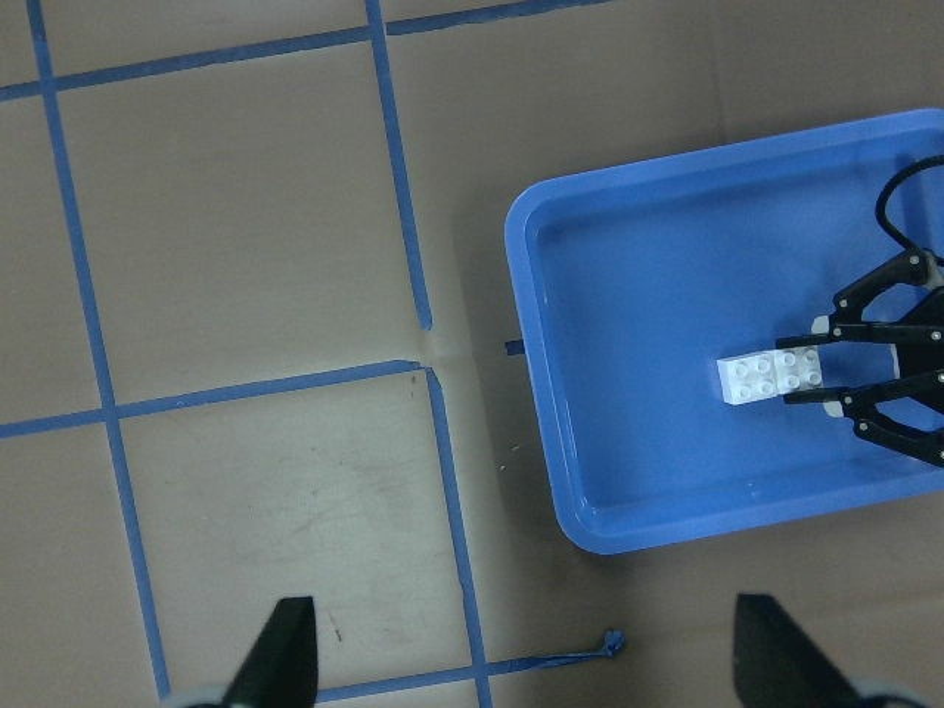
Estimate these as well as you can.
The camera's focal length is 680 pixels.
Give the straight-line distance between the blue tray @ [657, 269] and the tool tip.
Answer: 0.385m
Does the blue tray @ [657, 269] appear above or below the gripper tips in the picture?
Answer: above
